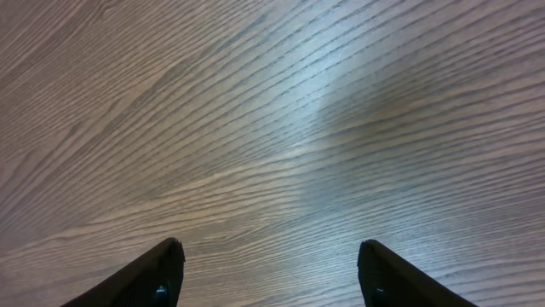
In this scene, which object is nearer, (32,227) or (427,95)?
(427,95)

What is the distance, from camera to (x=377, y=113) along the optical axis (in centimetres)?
24.1

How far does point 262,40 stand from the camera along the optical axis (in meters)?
0.249

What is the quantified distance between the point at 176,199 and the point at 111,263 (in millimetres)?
170

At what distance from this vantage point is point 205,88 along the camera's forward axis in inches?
10.93

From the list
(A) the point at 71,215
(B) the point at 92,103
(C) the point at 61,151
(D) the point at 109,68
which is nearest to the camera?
(D) the point at 109,68

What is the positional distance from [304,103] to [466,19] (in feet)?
0.451

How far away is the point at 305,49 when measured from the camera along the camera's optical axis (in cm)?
24.2

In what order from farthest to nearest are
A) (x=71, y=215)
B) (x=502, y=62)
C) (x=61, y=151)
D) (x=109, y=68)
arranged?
(x=71, y=215)
(x=61, y=151)
(x=109, y=68)
(x=502, y=62)

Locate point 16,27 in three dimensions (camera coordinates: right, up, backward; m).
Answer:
(-0.296, 0.145, -0.320)

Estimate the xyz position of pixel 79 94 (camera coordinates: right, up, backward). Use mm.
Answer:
(-224, 68, -322)

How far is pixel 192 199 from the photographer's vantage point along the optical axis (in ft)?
1.054

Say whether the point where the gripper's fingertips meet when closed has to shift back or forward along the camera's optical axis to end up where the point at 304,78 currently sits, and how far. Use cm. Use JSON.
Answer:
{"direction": "forward", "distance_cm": 15.4}

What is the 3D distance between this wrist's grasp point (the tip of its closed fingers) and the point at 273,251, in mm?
230

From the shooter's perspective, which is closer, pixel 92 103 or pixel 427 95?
pixel 427 95

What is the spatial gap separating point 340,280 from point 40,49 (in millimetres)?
431

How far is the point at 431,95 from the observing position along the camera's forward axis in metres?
0.225

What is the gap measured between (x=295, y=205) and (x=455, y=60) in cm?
18.9

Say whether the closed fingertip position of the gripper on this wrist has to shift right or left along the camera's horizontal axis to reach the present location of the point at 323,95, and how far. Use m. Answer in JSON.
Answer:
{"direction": "right", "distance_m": 0.048}

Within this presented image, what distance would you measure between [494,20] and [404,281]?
9.04 inches

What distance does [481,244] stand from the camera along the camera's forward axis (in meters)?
0.248

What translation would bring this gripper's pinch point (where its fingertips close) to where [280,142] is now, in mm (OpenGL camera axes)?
(11, 44, -178)

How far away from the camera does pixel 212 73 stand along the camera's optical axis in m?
0.271

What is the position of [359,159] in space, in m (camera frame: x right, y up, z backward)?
(0.083, -0.007, -0.256)

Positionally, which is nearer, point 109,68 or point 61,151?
point 109,68

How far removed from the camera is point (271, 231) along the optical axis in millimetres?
305

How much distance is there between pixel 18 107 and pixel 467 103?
1.653 ft
